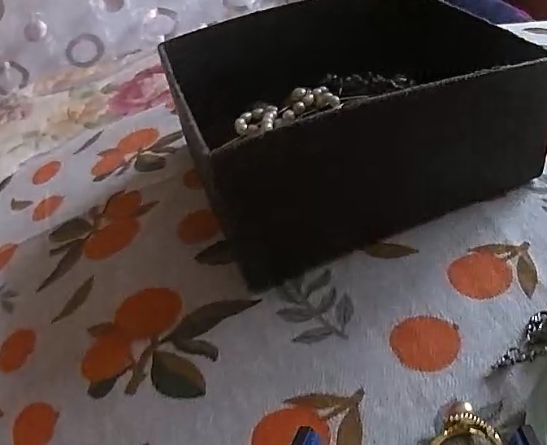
<question>Which is farther away in this picture, point [23, 63] or point [475, 122]?</question>
<answer>point [23, 63]</answer>
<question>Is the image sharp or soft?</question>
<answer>Somewhat soft and grainy</answer>
<question>What's the depth to the black box at pixel [369, 128]? A rough figure will do.</question>
<answer>The black box at pixel [369, 128] sits about 15 cm away.</answer>
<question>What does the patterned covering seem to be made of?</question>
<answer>It seems to be made of fabric.</answer>
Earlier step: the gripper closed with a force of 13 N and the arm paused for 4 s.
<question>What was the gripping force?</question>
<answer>13 N</answer>
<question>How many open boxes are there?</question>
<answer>One</answer>
<question>Quick check: how far is point [401, 137] from point [17, 394]? A rough figure will do.</question>
<answer>It comes to 16 cm.</answer>
<question>What's the distance from my viewpoint to point [401, 137]? A rough figure will do.</question>
<answer>Looks like 15 cm.</answer>
